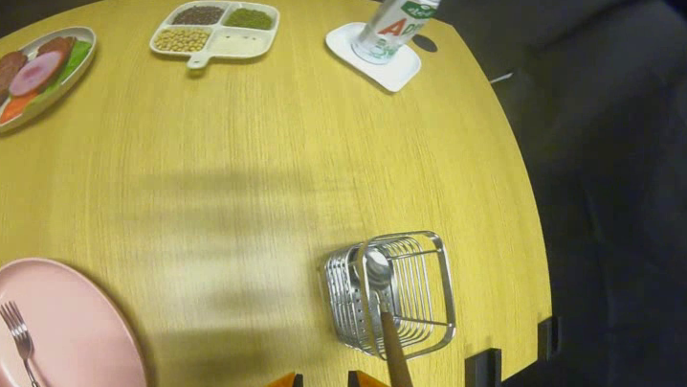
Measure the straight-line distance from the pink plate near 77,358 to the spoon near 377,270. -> Around 31.5cm, point to point.
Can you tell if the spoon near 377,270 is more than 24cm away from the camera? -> yes
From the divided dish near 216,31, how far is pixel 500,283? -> Around 55.6cm.
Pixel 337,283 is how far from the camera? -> That's 26.2cm.
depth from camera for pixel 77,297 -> Looks like 18.0cm.
